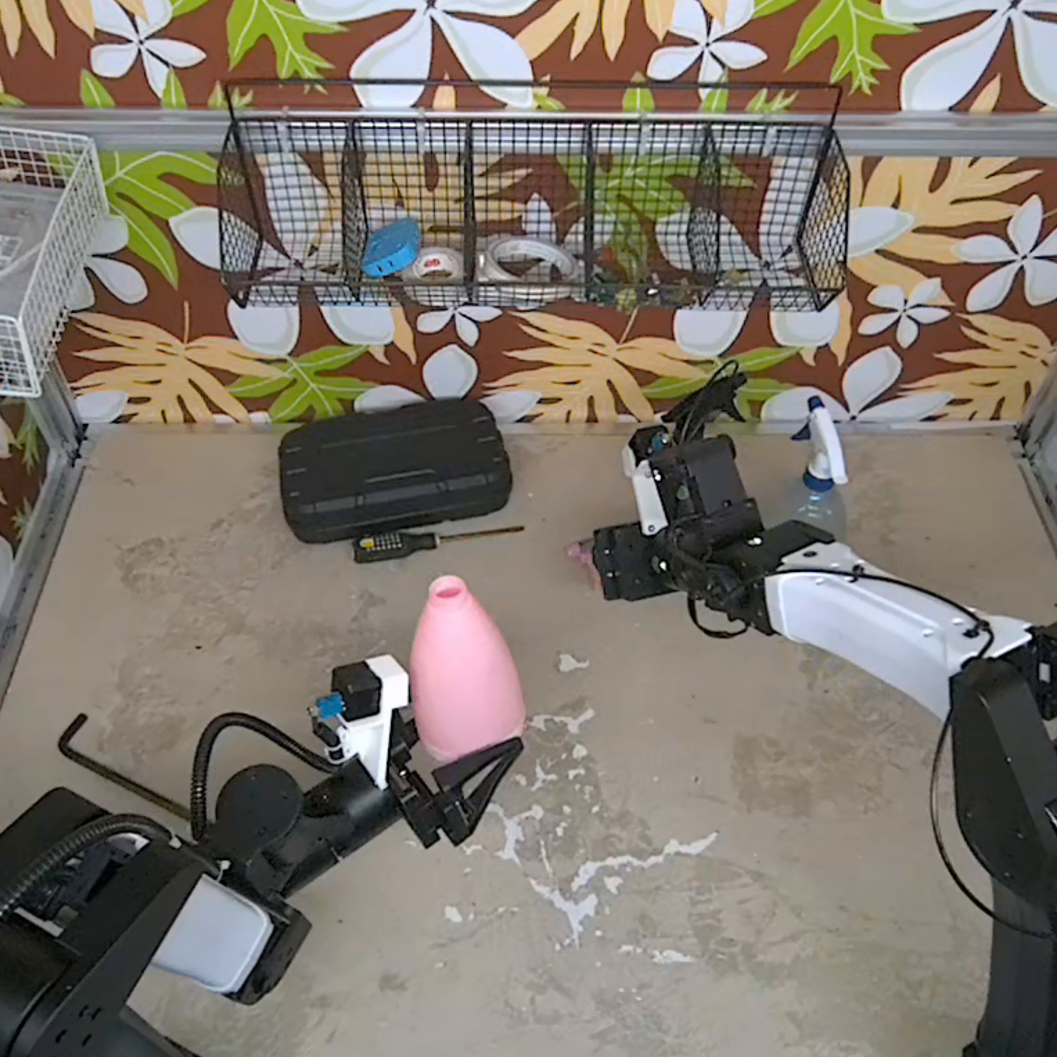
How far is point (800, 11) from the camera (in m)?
0.880
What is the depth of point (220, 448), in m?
1.246
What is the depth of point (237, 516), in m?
1.150
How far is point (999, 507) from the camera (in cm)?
117.6
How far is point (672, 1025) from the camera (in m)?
0.818
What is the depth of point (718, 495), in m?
0.772
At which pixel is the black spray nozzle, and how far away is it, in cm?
(686, 419), 104.9 cm
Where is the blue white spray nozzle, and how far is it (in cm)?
(823, 435), 98.2 cm
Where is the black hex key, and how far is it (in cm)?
(81, 758), 95.8 cm
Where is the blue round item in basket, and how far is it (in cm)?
(389, 251), 96.1 cm
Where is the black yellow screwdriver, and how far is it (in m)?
(367, 546), 1.092 m
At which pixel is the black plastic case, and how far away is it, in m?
(356, 473), 1.102 m
